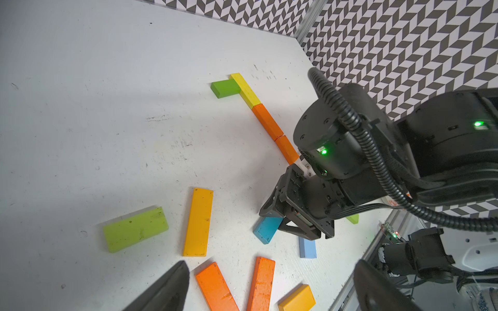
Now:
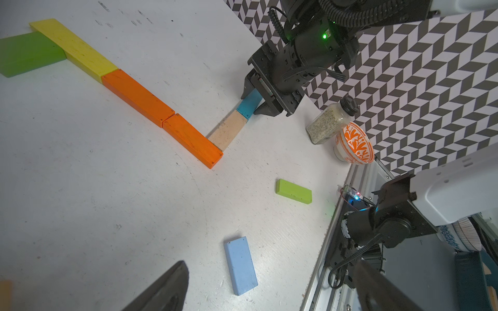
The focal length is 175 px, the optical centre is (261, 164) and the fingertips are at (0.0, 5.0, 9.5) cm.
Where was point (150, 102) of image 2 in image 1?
[273, 125]
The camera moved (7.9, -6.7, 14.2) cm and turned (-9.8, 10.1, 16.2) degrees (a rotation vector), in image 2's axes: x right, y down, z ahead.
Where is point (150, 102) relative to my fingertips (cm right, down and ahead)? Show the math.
In image 1: (273, 125)
Lens distortion: small
With the camera's turn undone = (273, 125) rotated by (9.8, -10.1, -16.2) degrees = (226, 94)
Parallax in x = 226 - 150 = 76 px
Pixels from centre = 226 - 261 = -35 px
Depth = (focal length × move right - pixels from centre × move ahead) / parallax = (175 × 7.9 - (-35) × 14.2) / 76 = (1382.5 - (-497)) / 76 = 1879.5 / 76 = 24.7 cm
Right of the camera ≈ -16.0 cm
Down from the camera ≈ -8.3 cm
Offset = (right, down, depth) - fingertips = (-16.0, -8.3, 24.7) - (0.0, 5.0, 9.5) = (-16.0, -13.3, 15.2) cm
Between the fingers? no
